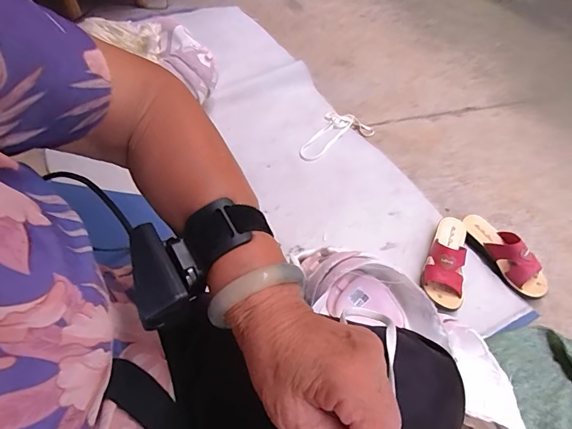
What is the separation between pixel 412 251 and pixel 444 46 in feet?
3.199

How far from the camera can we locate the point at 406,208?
99.9 cm

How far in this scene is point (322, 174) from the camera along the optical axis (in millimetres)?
1082

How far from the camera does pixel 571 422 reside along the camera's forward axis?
0.693 metres

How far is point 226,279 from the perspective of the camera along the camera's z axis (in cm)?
26.3

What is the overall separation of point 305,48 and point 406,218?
801 millimetres

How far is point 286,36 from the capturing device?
152.1 centimetres

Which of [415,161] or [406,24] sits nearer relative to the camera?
[415,161]

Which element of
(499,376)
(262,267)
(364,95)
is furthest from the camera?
(364,95)

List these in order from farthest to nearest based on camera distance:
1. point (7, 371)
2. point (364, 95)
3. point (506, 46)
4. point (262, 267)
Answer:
point (506, 46)
point (364, 95)
point (262, 267)
point (7, 371)

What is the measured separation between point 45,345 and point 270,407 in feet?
0.386

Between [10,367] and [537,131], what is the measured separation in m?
1.439

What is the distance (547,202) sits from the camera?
3.415 feet

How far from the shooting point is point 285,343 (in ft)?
0.754

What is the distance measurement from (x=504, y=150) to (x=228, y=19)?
113.5 cm

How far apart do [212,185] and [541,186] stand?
1088 millimetres

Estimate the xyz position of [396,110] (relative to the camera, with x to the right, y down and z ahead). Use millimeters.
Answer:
(342, -321, 1247)

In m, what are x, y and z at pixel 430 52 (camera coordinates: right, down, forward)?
(0.531, -0.595, 1.472)

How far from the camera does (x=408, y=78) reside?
1368 millimetres

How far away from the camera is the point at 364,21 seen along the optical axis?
1541 mm

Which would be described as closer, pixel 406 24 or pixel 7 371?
pixel 7 371

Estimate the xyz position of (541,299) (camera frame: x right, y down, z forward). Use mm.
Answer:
(541, 180, 835)

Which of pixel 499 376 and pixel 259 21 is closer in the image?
pixel 499 376
